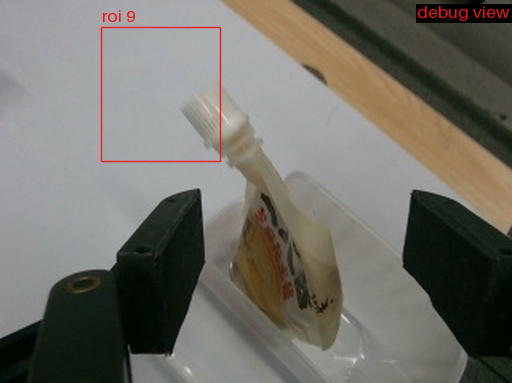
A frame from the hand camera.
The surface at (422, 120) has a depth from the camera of 36.4 cm.
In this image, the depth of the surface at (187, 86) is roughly 31.9 cm.
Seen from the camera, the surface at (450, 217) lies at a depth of 8.0 cm.
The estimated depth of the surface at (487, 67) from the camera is 132.0 cm.
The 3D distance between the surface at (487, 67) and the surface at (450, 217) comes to 159.5 cm.
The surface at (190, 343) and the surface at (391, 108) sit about 29.8 cm from each other.
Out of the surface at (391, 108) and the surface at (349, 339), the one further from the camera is the surface at (391, 108).
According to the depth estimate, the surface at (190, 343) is 22.8 cm from the camera.
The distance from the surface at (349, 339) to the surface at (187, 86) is 24.9 cm.
